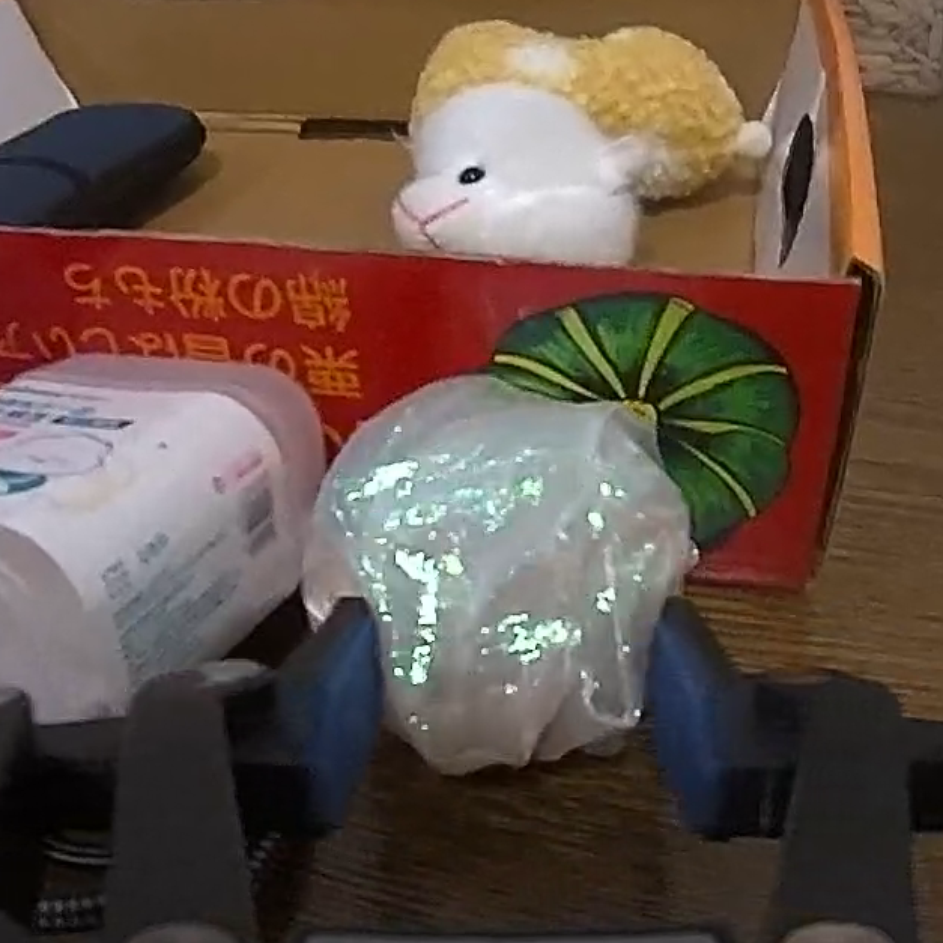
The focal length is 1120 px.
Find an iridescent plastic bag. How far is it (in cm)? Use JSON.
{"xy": [516, 546], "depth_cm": 13.2}
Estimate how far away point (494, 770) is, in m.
0.184
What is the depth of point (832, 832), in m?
0.071
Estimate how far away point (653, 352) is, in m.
0.188
